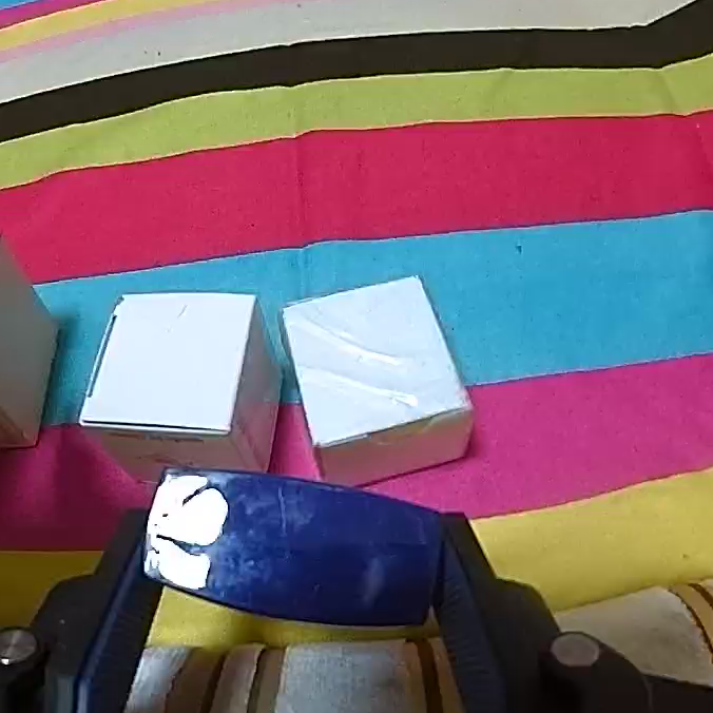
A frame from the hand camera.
Prompt: How much jaw opening does the plain white carton located at (x=383, y=394) require? Don't use digits.
Response: four centimetres

Prompt: What's the range from the camera to the plain white carton located at (x=383, y=394)? Don't use digits.
Response: fifteen centimetres

